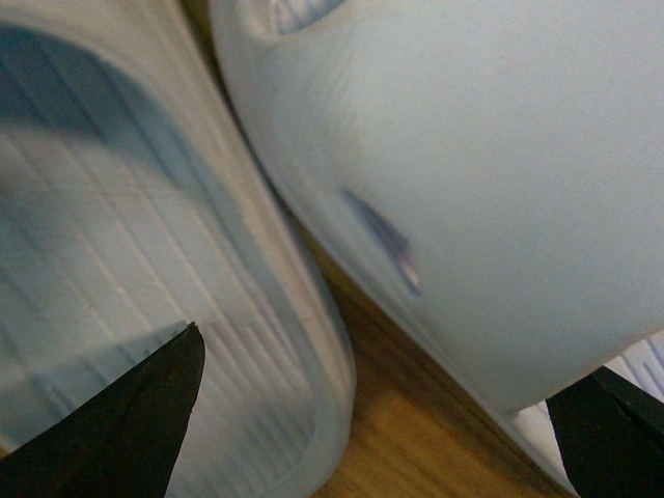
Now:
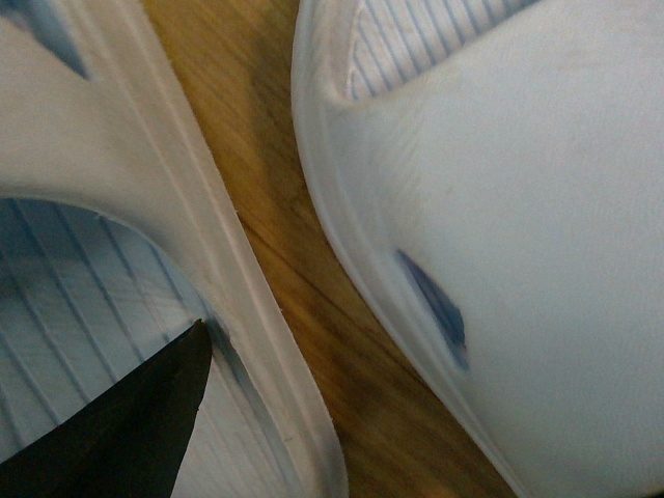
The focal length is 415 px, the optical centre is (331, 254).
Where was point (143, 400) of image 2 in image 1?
on the gripper
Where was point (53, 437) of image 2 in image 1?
on the gripper
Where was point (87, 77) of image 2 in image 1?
out of view
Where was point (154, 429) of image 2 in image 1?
on the gripper
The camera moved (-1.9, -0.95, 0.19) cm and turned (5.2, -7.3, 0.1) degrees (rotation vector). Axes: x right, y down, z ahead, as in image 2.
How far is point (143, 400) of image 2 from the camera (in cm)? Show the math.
In image 1: it moves with the camera, so can't triangulate
Depth ≈ 7.2 cm
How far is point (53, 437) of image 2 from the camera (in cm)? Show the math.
In image 1: it moves with the camera, so can't triangulate
Depth ≈ 6.2 cm
